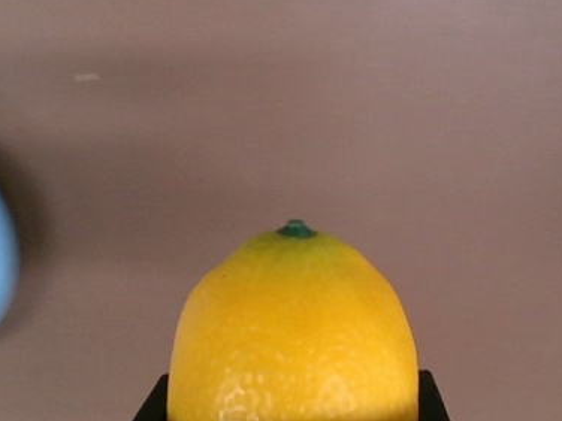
[INFO] deeper of point x=328, y=36 and point x=328, y=326: point x=328, y=36
[INFO] deeper of point x=35, y=111 and point x=230, y=303: point x=35, y=111
[INFO] point x=192, y=91 distance from lens: 40.1 cm
[INFO] depth at point x=316, y=94: 39.8 cm
[INFO] camera-to-point x=438, y=272 distance: 43.9 cm
